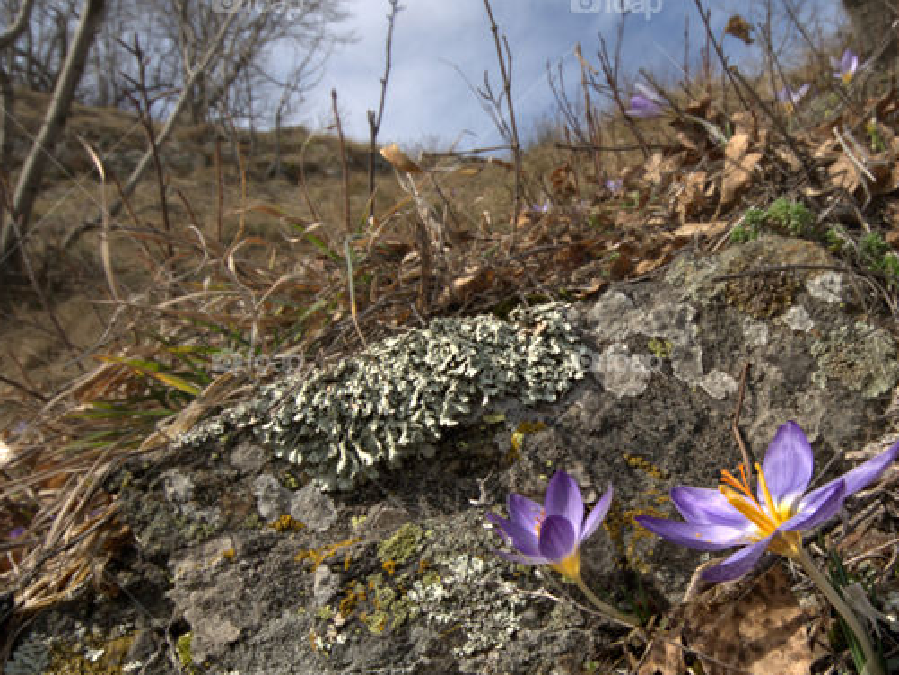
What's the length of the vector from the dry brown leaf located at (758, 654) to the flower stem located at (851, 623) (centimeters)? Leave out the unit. 4
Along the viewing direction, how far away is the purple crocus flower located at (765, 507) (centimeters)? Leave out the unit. 23
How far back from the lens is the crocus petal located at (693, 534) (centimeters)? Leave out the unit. 22
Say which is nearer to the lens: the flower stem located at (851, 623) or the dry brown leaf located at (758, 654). flower stem
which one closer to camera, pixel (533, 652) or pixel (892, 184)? pixel (533, 652)
